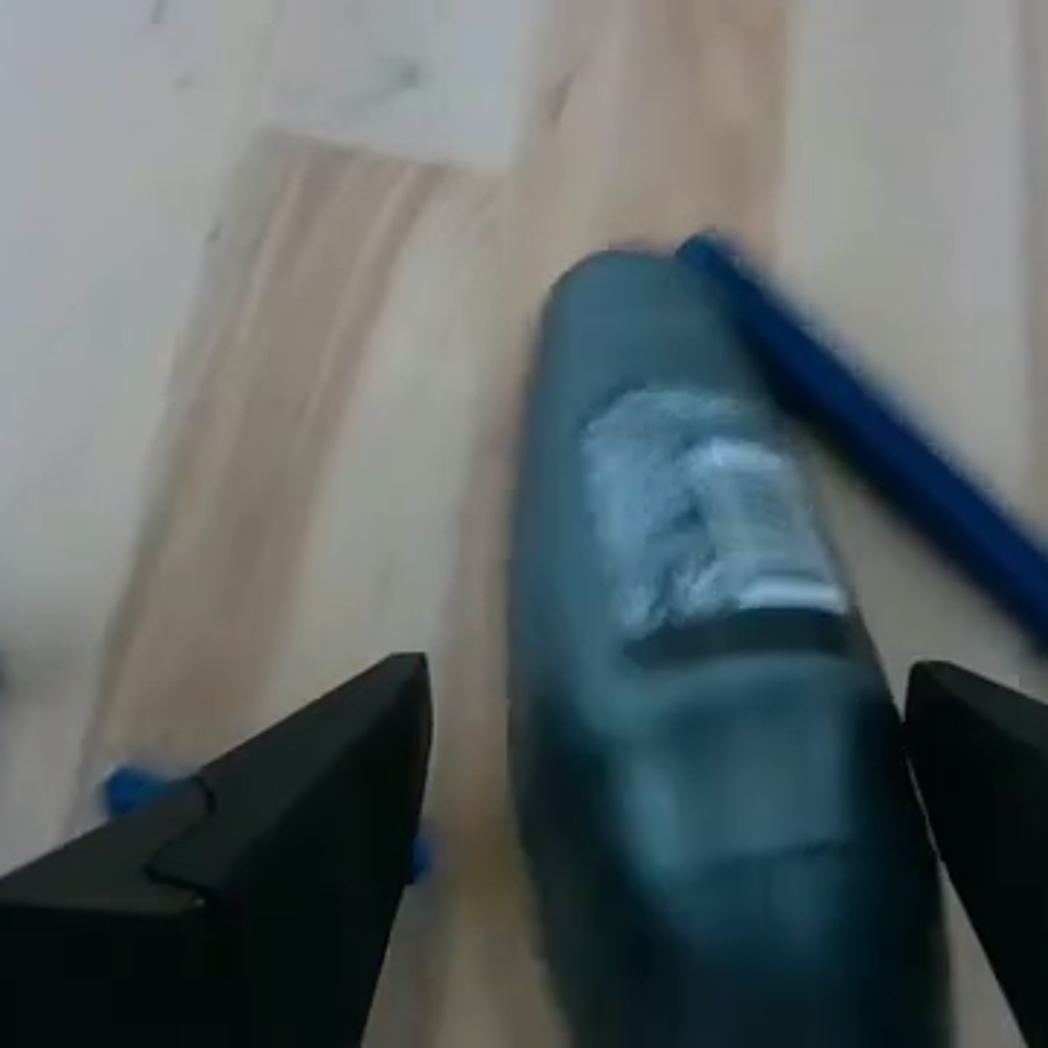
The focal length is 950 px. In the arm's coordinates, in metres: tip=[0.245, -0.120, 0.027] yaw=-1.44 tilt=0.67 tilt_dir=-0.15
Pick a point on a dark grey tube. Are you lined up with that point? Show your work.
Dark grey tube: at (708, 671)
Going straight down, the gripper lands at: (671, 697)
Error right in the picture ≈ 0.000 m
Error up in the picture ≈ 0.001 m
Picture right, in the arm's axes = (cos(yaw), sin(yaw)) = (cos(-1.44), sin(-1.44)) = (0.130, -0.991)
Picture up, in the arm's axes = (-sin(yaw), cos(yaw)) = (0.991, 0.130)
Move = error right × picture right + error up × picture up = 0.000 × (0.130, -0.991) + 0.001 × (0.991, 0.130) = (0.001, 0.000) m
Goal = tip + move = (0.245, -0.120) + (0.001, 0.000) = (0.246, -0.120) m
Length of the move = √(0.001² + 0.000²) = 0.001 m
Lined up (within 0.02 m)? 0.001 < 0.02, so yes
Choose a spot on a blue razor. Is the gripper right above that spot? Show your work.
Blue razor: at (1008, 551)
Going straight down, the gripper lands at: (671, 697)
Error right in the picture ≈ 0.057 m
Error up in the picture ≈ 0.024 m
Picture right, in the arm's axes = (cos(yaw), sin(yaw)) = (cos(-1.44), sin(-1.44)) = (0.130, -0.991)
Picture up, in the arm's axes = (-sin(yaw), cos(yaw)) = (0.991, 0.130)
Move = error right × picture right + error up × picture up = 0.057 × (0.130, -0.991) + 0.024 × (0.991, 0.130) = (0.031, -0.053) m
Goal = tip + move = (0.245, -0.120) + (0.031, -0.053) = (0.276, -0.173) m
Length of the move = √(0.031² + (-0.053)²) = 0.061 m
Lined up (within 0.02 m)? 0.061 ≥ 0.02, so no
